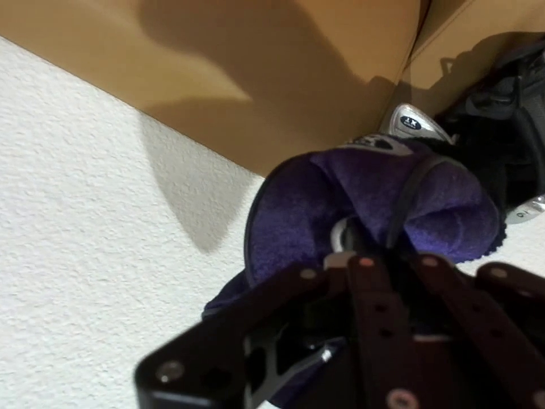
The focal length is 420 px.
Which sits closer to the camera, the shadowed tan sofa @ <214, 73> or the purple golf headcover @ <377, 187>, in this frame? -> The purple golf headcover
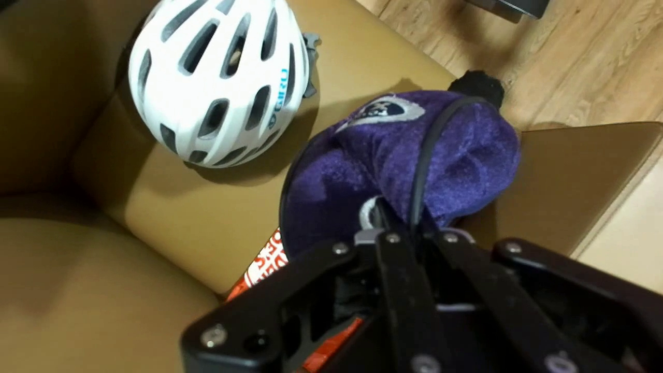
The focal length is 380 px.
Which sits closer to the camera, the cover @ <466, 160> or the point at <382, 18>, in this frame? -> The cover @ <466, 160>
